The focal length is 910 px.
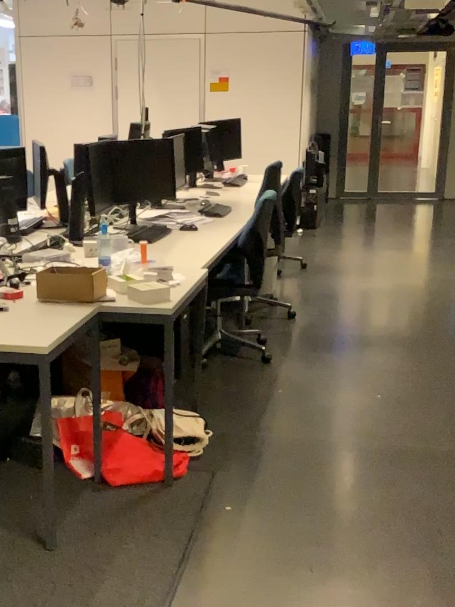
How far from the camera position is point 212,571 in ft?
9.57

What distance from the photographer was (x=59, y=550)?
302 cm

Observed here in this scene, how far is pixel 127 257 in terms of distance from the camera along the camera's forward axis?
4140 mm

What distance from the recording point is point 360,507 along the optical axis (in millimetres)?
3407

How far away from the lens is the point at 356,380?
4912 mm

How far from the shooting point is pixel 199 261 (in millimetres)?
4350

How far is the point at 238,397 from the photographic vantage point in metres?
4.62

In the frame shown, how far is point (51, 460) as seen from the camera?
12.3 ft

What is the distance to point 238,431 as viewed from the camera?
4164 mm
